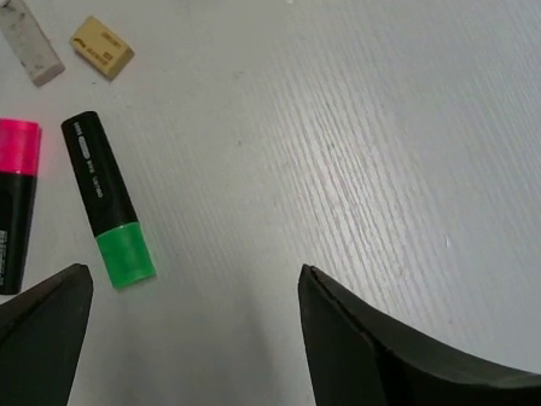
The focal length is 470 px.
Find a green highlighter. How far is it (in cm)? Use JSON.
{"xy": [115, 226], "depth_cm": 26.8}
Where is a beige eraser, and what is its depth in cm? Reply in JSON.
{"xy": [94, 41], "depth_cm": 28.0}
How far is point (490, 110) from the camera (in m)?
0.26
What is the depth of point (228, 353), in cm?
27.3
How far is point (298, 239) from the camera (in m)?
0.27
